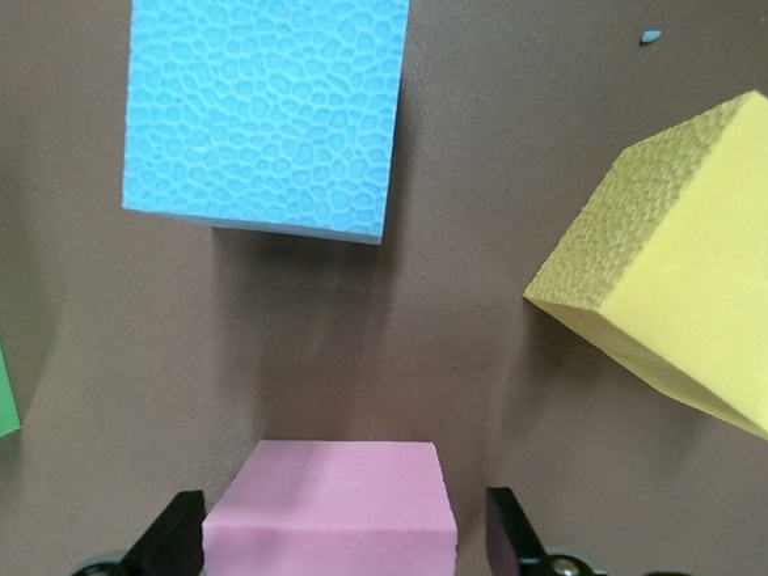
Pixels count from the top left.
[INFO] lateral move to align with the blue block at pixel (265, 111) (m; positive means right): -0.014
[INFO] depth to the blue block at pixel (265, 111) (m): 0.110
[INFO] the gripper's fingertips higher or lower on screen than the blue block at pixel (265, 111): lower
